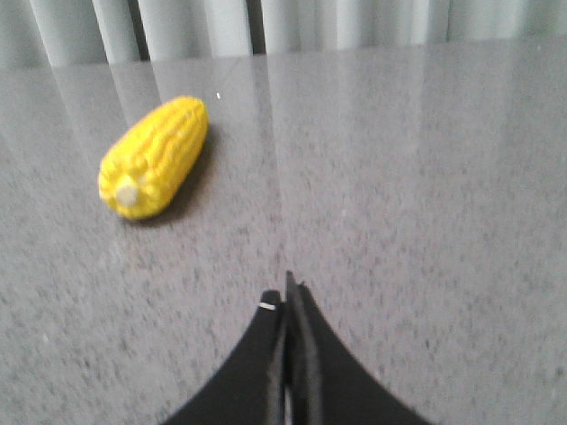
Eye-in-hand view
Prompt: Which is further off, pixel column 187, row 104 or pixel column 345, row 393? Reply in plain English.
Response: Pixel column 187, row 104.

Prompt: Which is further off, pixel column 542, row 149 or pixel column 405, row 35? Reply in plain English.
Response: Pixel column 405, row 35.

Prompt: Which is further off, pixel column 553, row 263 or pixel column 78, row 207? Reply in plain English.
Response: Pixel column 78, row 207.

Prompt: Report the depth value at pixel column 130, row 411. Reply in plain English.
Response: 18 centimeters from the camera.

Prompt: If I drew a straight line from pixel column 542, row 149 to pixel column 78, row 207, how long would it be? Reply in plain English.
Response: roughly 35 centimeters

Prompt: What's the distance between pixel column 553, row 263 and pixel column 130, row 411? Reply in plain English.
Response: It comes to 21 centimeters.

